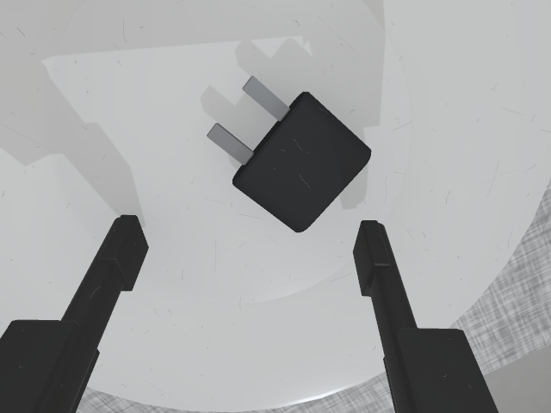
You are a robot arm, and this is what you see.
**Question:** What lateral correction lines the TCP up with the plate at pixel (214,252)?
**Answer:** 1.8 cm left

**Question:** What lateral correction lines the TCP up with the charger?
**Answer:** 1.8 cm right

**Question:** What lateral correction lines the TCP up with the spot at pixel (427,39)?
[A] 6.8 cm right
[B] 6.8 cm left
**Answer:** A

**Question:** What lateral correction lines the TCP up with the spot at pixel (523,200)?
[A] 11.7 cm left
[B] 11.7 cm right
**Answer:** B

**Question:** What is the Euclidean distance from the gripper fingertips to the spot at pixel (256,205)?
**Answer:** 1.6 cm

